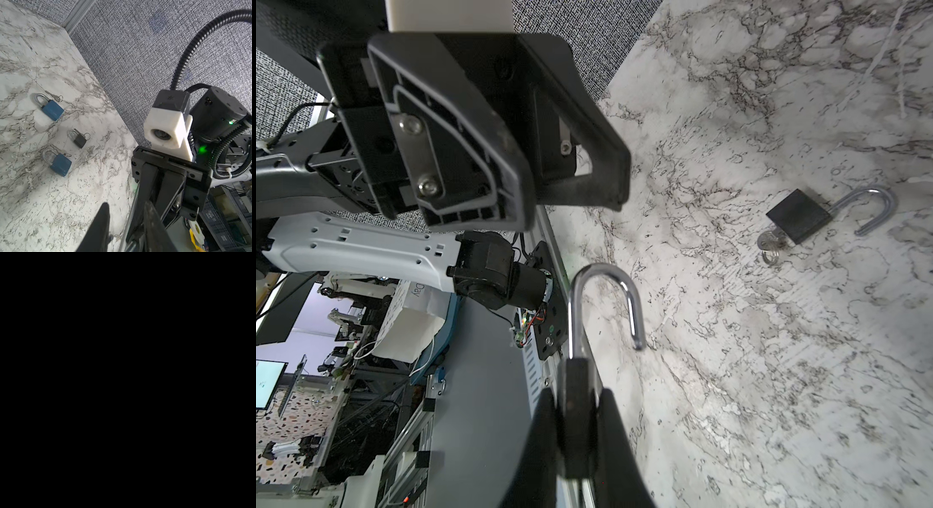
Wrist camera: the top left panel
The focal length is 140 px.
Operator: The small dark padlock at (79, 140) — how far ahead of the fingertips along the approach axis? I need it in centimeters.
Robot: 27.0cm
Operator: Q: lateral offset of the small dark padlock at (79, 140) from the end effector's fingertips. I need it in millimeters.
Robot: left: 122mm
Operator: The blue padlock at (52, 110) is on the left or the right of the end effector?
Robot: left
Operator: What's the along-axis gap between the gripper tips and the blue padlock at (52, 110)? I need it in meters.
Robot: 0.268m
